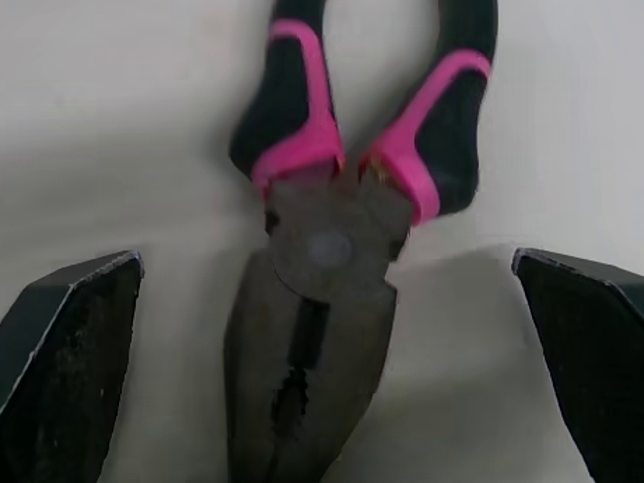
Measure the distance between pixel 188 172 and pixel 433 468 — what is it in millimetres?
78

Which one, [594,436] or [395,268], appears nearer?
[594,436]

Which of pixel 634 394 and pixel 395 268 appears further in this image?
pixel 395 268

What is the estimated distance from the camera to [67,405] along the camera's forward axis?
0.066 meters

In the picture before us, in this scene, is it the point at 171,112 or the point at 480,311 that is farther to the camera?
the point at 171,112

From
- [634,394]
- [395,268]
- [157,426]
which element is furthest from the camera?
[395,268]

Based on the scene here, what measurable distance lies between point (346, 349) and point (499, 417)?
3.2cm

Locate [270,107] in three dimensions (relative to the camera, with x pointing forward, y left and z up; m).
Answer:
(0.111, 0.011, 0.027)

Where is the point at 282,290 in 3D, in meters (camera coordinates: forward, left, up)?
(0.089, 0.007, -0.008)

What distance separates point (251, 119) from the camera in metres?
0.111

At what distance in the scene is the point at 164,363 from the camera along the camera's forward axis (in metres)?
0.098

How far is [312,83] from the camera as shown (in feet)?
0.375

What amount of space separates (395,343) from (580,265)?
0.113ft

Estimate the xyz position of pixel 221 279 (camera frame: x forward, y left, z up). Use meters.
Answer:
(0.109, 0.020, -0.007)

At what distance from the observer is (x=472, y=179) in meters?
0.108

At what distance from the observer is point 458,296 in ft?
0.363

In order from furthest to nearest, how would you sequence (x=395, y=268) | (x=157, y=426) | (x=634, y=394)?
(x=395, y=268) → (x=157, y=426) → (x=634, y=394)

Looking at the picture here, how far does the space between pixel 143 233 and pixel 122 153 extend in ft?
0.075

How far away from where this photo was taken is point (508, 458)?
0.307 ft

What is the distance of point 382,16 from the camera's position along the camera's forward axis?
15.0 centimetres

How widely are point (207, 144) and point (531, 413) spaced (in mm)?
87

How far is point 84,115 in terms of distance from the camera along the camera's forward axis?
12.7 cm

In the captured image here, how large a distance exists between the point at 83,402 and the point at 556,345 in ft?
0.237
